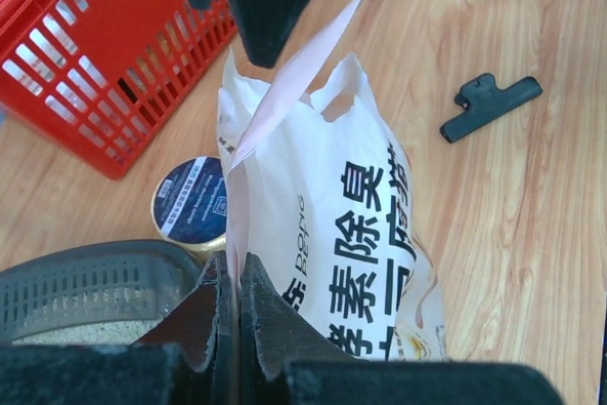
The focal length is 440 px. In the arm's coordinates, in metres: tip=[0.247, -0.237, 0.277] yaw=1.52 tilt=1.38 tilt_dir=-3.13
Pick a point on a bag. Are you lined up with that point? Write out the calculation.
Bag: pixel (312, 153)
Spot straight below the gripper: (331, 369)
Gap right in the picture ≈ 0.024 m (measured in the arm's xy plane; from this camera angle, the point appears left of the landing spot)
Gap up in the picture ≈ 0.062 m
Picture right, in the arm's axes = (cos(yaw), sin(yaw)) = (cos(1.52), sin(1.52)) = (0.051, 0.999)
Picture up, in the arm's axes = (-sin(yaw), cos(yaw)) = (-0.999, 0.051)
Move = gap right · picture right + gap up · picture up = 0.024 · (0.051, 0.999) + 0.062 · (-0.999, 0.051) = (-0.061, 0.027) m
Target = tip + move = (0.247, -0.237) + (-0.061, 0.027) = (0.186, -0.210) m
Length of the move = √((-0.061)² + 0.027²) = 0.067 m
Lined up (within 0.02 m)? 0.067 ≥ 0.02, so no
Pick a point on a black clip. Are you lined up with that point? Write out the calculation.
Black clip: pixel (486, 102)
Spot straight below the gripper: (331, 369)
Gap right in the picture ≈ 0.171 m
Gap up in the picture ≈ 0.237 m
Picture right, in the arm's axes = (cos(yaw), sin(yaw)) = (cos(1.52), sin(1.52)) = (0.051, 0.999)
Picture up, in the arm's axes = (-sin(yaw), cos(yaw)) = (-0.999, 0.051)
Move = gap right · picture right + gap up · picture up = 0.171 · (0.051, 0.999) + 0.237 · (-0.999, 0.051) = (-0.228, 0.183) m
Target = tip + move = (0.247, -0.237) + (-0.228, 0.183) = (0.019, -0.054) m
Length of the move = √((-0.228)² + 0.183²) = 0.292 m
Lined up (within 0.02 m)? 0.292 ≥ 0.02, so no
